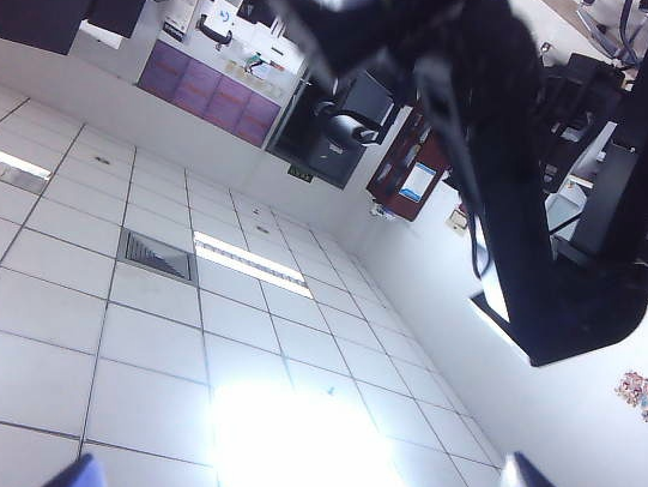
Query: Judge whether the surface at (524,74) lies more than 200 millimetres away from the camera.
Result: yep
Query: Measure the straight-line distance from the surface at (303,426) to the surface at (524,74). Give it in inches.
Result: About 113.6 inches, straight-line.
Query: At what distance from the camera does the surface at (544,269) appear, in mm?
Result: Its depth is about 423 millimetres.
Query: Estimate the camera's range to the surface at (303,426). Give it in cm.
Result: Close to 298.4 centimetres.
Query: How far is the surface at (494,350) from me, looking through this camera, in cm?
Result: Depth: 415.4 centimetres.
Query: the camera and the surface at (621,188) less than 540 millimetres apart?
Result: yep
